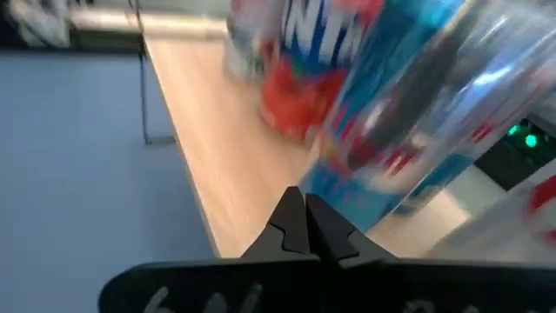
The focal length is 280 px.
**Which of these is closer to the viewer: pixel column 120, row 183 or pixel column 324, row 116? Answer in JSON.**
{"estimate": "pixel column 324, row 116"}

**Quick one: depth of pixel column 301, row 156? In centimetres, please. Answer in JSON.**
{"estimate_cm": 21.0}

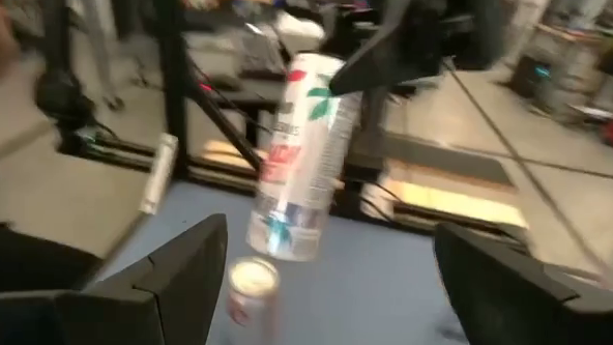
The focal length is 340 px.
**Which of these is closer to the viewer: pixel column 120, row 204 or pixel column 367, row 220? Answer in JSON.**
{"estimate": "pixel column 367, row 220"}

**Quick one: depth of pixel column 469, row 246? In centimetres, please. Answer in JSON.**
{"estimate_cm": 8.8}

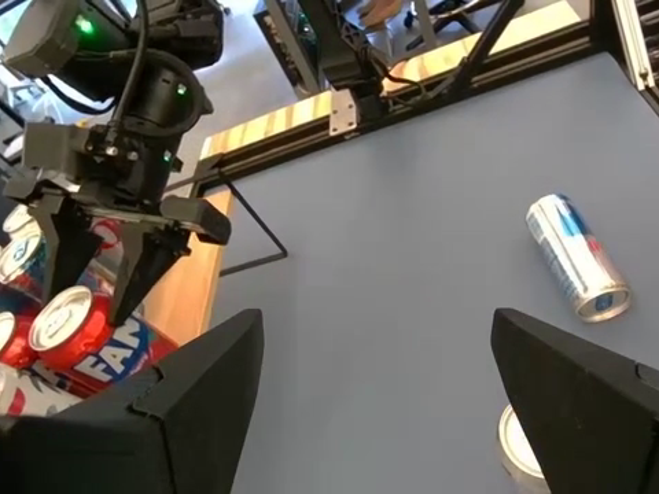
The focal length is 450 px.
**Which of these is closer to the viewer: pixel column 194, row 260 or pixel column 288, row 312? Answer in JSON.**
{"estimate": "pixel column 194, row 260"}

**Quick one: depth of pixel column 194, row 39? In centimetres, please. Answer in JSON.**
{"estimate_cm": 36.8}

